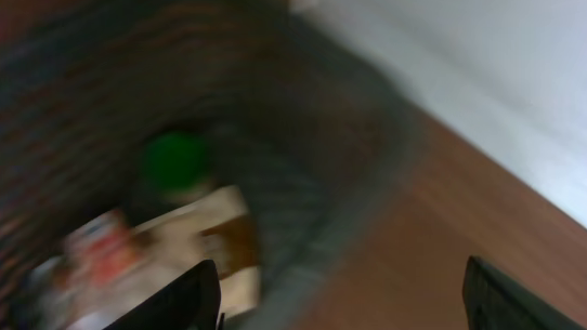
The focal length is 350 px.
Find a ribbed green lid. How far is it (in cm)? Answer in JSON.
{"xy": [175, 156], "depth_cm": 41.1}
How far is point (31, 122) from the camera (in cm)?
30.2
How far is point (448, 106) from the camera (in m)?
0.613
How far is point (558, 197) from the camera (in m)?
0.589
